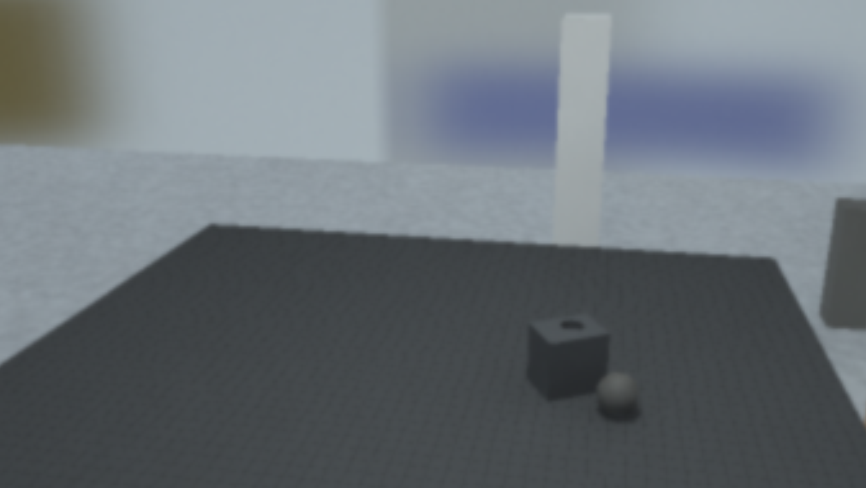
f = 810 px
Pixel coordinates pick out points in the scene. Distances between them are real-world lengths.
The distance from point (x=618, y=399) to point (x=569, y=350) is 6.6 centimeters.
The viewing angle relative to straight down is 70 degrees.
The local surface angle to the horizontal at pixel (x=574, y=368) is 90 degrees.
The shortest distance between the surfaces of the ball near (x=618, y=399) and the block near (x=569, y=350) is 1.9 centimeters.
